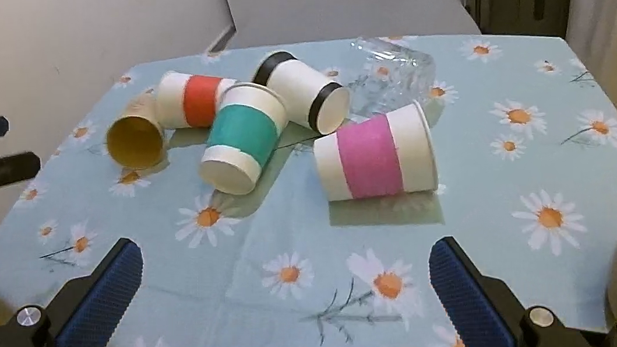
Question: If the teal-banded cup at [250, 121] is dragged toward the pink cup at [382, 155], which side of the teal-banded cup at [250, 121] leads, left or right?
Answer: Right.

Question: Would pulling the teal-banded cup at [250, 121] toward the pink cup at [382, 155] mean dragging it to the left in the image?
Answer: No.

